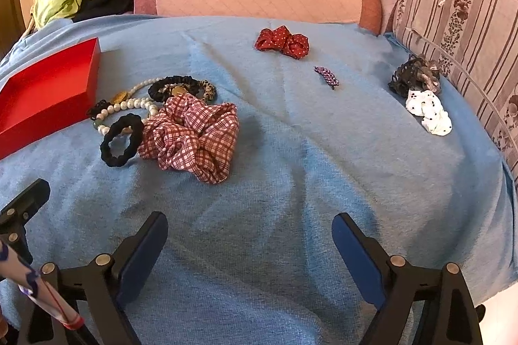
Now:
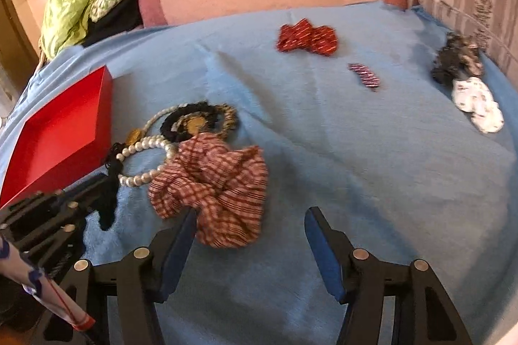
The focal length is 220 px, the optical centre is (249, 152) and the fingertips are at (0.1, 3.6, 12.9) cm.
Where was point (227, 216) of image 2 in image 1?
[203, 153]
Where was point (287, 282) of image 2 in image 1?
[250, 216]
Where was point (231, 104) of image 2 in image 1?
[210, 82]
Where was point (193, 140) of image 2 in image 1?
[179, 97]
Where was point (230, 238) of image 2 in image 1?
[204, 170]
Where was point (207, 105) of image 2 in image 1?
[191, 78]
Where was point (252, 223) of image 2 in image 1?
[223, 162]
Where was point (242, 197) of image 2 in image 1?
[217, 139]
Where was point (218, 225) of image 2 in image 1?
[195, 158]
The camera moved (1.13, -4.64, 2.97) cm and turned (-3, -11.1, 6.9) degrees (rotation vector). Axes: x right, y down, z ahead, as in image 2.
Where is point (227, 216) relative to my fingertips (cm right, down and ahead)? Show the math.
In image 1: (203, 153)
Lens distortion: small
Without the rotation = (203, 153) rotated by (3, 11.1, -6.9) degrees = (246, 144)
Parallax in y = 144 - 216 = -72 px
Pixels from centre = 144 - 152 = -8 px
Depth = (focal length × move down - pixels from centre × move ahead) / parallax = (220 × (-4.64) - (-8) × 2.97) / (-72) = (-1020.8 - (-23.76)) / (-72) = -997.04 / (-72) = 13.8 cm
Right of the camera = (x - centre x) × depth / focal length = (227 - 249) × 13.8 / 220 = -1.4 cm
Down from the camera = (y - centre y) × depth / focal length = (216 - 152) × 13.8 / 220 = 4.0 cm
From the fingertips = (right, down, depth) - fingertips = (-1.4, 4.0, 13.8) - (0.1, 3.6, 12.9) = (-1.5, 0.4, 0.9) cm
Is that point where the fingertips would close? maybe
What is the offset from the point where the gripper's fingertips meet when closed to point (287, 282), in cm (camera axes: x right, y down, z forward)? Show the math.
In image 1: (250, 216)
Lens distortion: too large to triangulate
Estimated depth ≈ 12.0 cm
Right of the camera ≈ 2.4 cm
Down from the camera ≈ 8.2 cm
From the fingertips = (right, down, depth) - fingertips = (2.4, 8.2, 12.0) - (0.1, 3.6, 12.9) = (2.3, 4.6, -0.9) cm
Is that point where the fingertips would close? no
